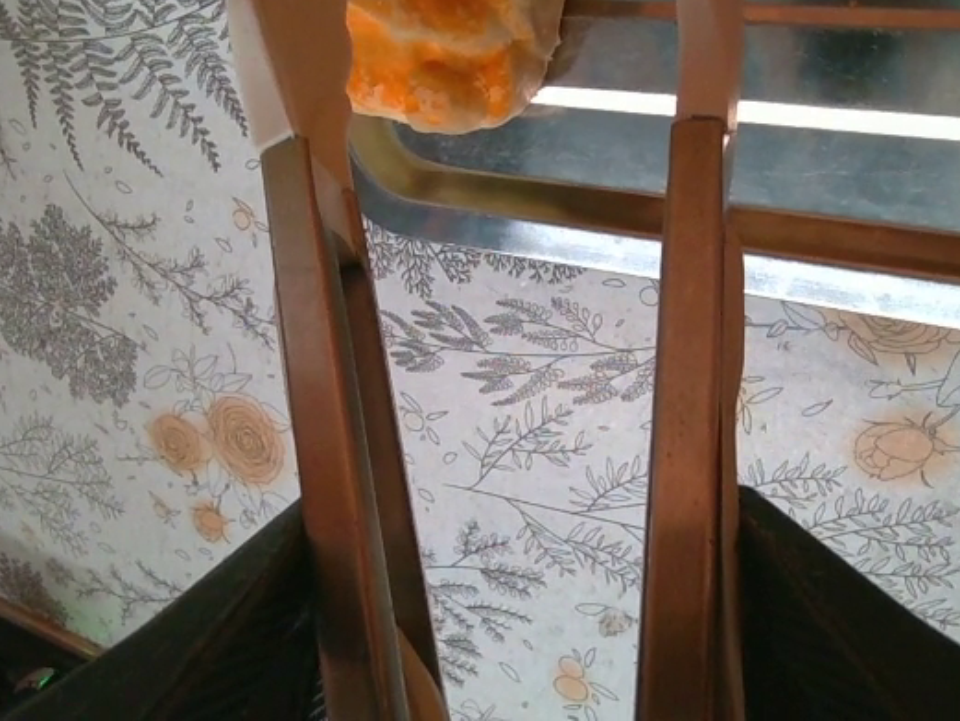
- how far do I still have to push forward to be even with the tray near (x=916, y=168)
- approx. 0.089 m
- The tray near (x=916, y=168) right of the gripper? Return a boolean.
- true
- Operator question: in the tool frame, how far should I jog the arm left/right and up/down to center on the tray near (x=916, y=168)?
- right 0.092 m, then up 0.022 m
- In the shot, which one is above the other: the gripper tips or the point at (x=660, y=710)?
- the gripper tips
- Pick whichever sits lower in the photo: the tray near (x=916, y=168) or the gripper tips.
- the gripper tips
